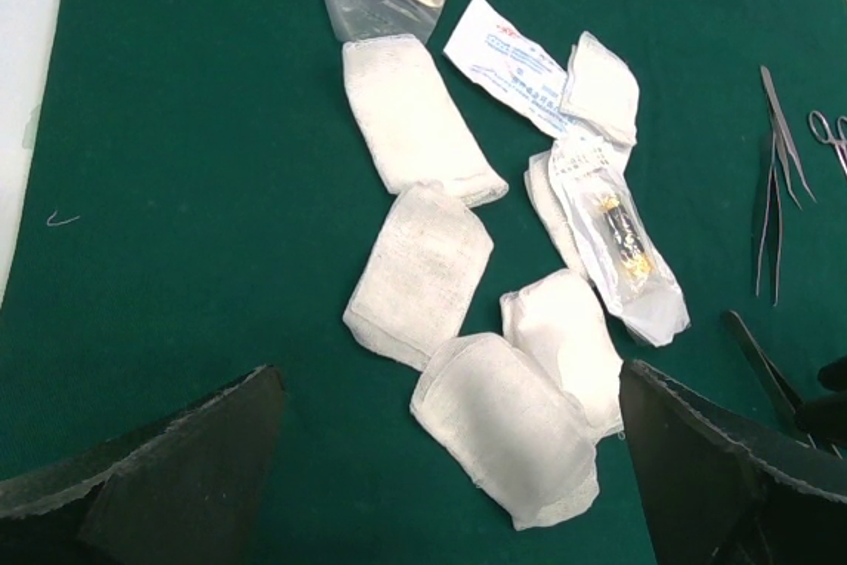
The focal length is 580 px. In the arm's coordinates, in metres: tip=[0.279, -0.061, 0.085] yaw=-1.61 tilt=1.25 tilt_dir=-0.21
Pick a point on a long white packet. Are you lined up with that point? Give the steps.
Long white packet: pixel (639, 287)
Going straight down, the gripper lands at: (364, 410)
Offset right in the picture ≈ 0.133 m
Offset up in the picture ≈ 0.068 m
Picture right, in the arm's axes = (cos(yaw), sin(yaw)) = (cos(-1.61), sin(-1.61)) = (-0.039, -0.999)
Picture up, in the arm's axes = (-sin(yaw), cos(yaw)) = (0.999, -0.039)
Move = offset right × picture right + offset up × picture up = 0.133 × (-0.039, -0.999) + 0.068 × (0.999, -0.039) = (0.063, -0.136) m
Goal = tip + move = (0.279, -0.061) + (0.063, -0.136) = (0.342, -0.197) m
Distance to move = √(0.063² + (-0.136)²) = 0.150 m
Lined up (within 0.02 m)? 0.150 ≥ 0.02, so no
